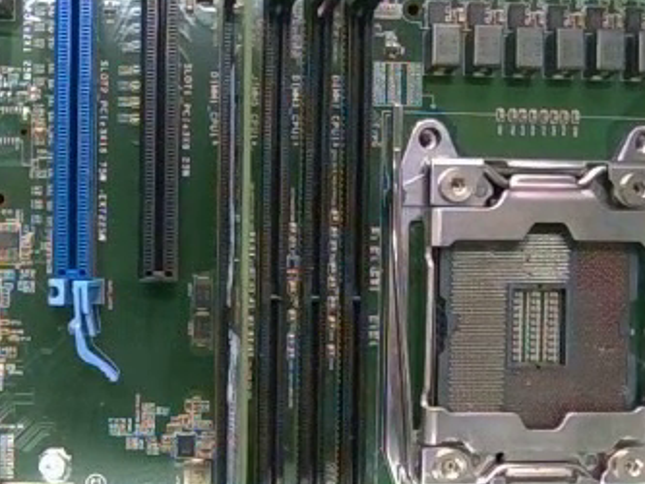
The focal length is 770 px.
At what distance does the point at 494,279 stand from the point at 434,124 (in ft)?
0.137

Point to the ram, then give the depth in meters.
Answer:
[246, 215], 0.187 meters

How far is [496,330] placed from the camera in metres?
0.198

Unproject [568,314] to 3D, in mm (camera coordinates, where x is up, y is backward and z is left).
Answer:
(-19, -202, -62)

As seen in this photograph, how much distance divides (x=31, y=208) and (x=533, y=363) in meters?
0.132

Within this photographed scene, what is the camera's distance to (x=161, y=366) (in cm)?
18.6

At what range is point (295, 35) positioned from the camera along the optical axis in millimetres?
196

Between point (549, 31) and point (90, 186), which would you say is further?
point (549, 31)

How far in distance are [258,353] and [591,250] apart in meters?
0.088

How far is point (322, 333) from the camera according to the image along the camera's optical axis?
0.192 meters

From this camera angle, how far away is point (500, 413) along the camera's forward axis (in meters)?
0.195

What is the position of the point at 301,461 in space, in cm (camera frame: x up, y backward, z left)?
(-5.5, -18.9, 0.5)

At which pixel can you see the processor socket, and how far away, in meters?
(543, 324), 0.201 meters

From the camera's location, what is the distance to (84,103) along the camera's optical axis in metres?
0.183

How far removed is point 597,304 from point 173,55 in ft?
0.408

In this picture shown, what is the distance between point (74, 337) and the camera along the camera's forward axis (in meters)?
0.183

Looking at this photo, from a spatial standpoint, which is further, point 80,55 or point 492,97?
point 492,97

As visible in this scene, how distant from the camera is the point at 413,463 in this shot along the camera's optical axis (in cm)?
19.3
